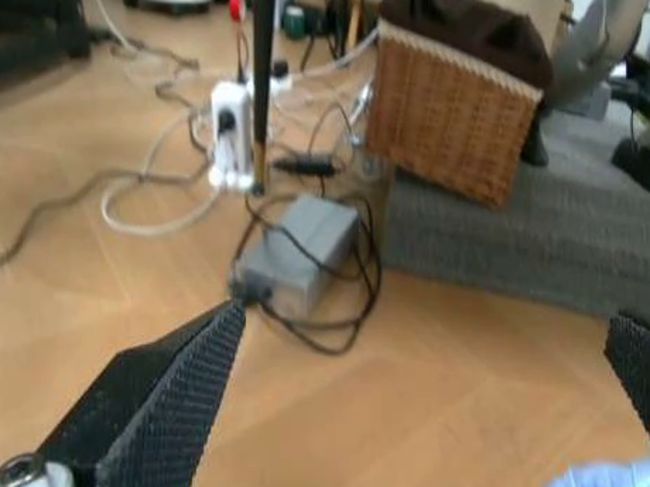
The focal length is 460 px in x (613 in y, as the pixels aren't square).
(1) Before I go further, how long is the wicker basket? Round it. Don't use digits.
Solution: twenty-eight centimetres
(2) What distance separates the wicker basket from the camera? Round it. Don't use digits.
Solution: eighty-two centimetres
